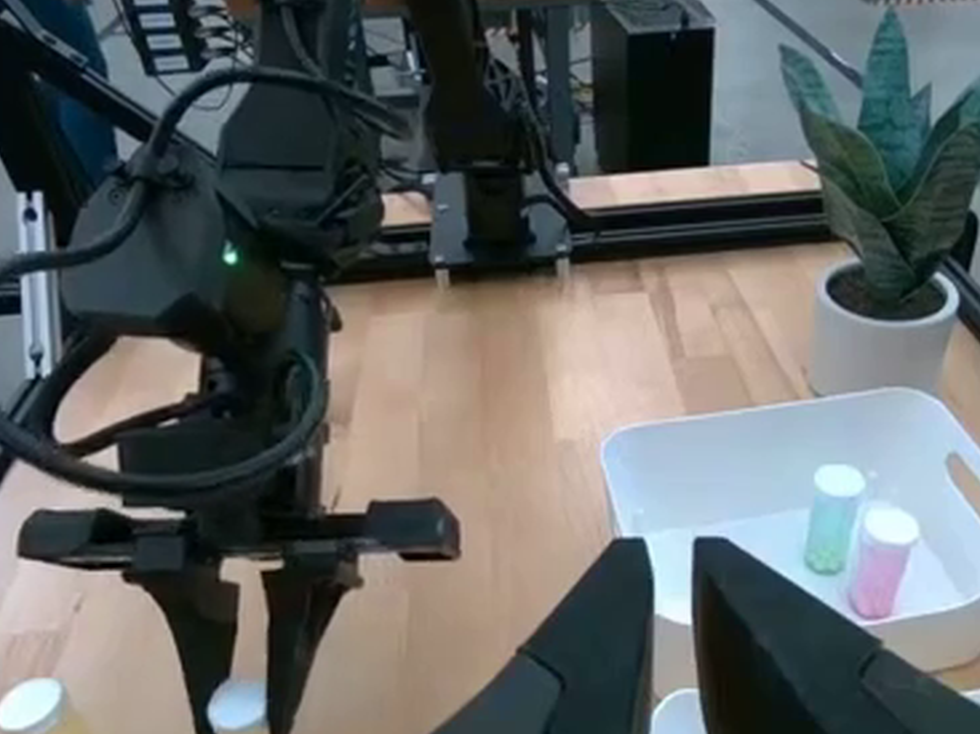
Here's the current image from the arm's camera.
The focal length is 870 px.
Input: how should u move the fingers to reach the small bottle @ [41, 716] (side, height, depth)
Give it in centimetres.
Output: left 24.6cm / down 18.7cm / forward 20.1cm
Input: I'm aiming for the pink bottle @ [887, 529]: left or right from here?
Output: right
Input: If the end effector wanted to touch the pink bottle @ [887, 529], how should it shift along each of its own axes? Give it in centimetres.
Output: right 13.4cm / down 14.3cm / forward 28.9cm
